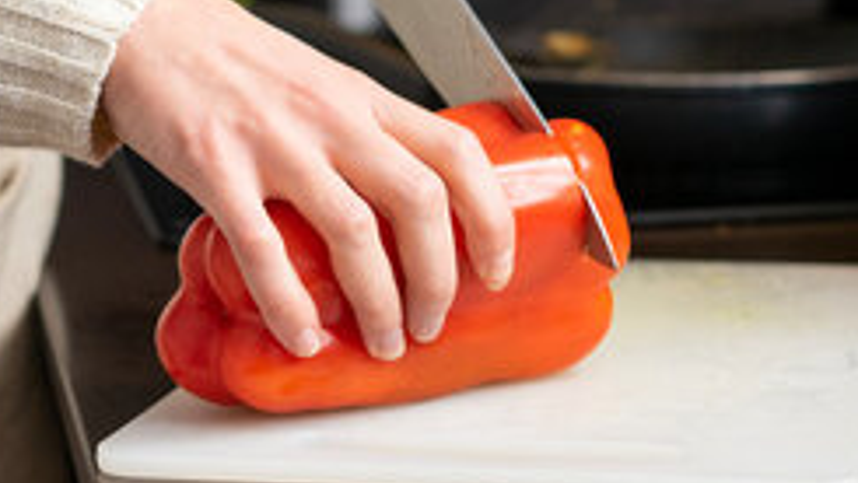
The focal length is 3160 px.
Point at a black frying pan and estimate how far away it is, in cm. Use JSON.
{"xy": [747, 92], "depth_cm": 110.9}
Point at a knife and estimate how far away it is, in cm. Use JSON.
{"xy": [432, 5], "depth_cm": 89.1}
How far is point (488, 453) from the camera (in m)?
0.819
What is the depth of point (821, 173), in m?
1.183
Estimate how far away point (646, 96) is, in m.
1.119
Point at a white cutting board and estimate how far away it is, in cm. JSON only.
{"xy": [607, 421], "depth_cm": 84.8}
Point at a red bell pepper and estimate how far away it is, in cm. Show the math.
Position in the image: (474, 316)
Opposite edges: (169, 369), (625, 229)
Size in pixels = sqrt((625 - 169)^2 + (369 - 229)^2) = 477 px
Actual size ≈ 13.1 cm
Distance from the camera = focal length * actual size / size in pixels = 3160 * 13.1 / 477 = 86.8 cm
